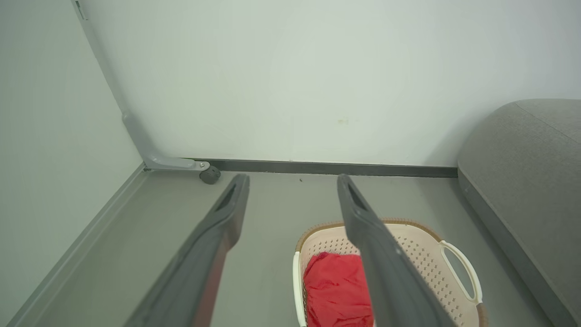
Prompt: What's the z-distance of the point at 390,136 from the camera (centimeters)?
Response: 67.7 centimeters.

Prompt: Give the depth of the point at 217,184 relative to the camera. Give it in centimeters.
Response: 73.6 centimeters.

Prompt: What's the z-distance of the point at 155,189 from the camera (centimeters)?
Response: 71.5 centimeters.

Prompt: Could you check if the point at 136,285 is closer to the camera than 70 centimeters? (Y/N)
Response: Y.

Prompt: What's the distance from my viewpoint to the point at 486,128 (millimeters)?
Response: 563 millimeters.

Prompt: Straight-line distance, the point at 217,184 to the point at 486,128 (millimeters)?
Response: 805 millimeters.

